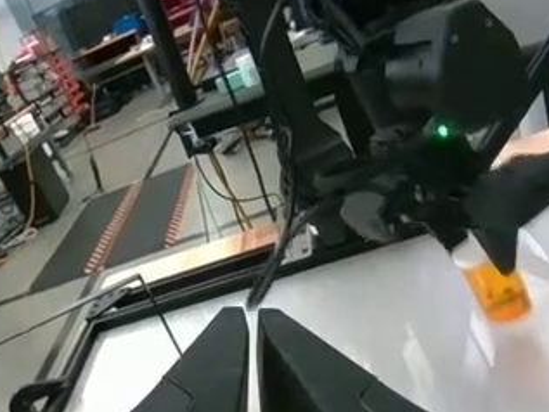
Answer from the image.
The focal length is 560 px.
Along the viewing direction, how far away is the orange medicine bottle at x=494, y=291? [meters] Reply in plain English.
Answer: The orange medicine bottle at x=494, y=291 appears at a camera distance of 0.514 meters.
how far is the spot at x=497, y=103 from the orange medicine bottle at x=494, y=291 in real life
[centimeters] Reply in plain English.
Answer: The spot at x=497, y=103 lies at a distance from the orange medicine bottle at x=494, y=291 of about 21.0 centimeters.
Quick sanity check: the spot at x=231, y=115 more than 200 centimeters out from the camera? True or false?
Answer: False.
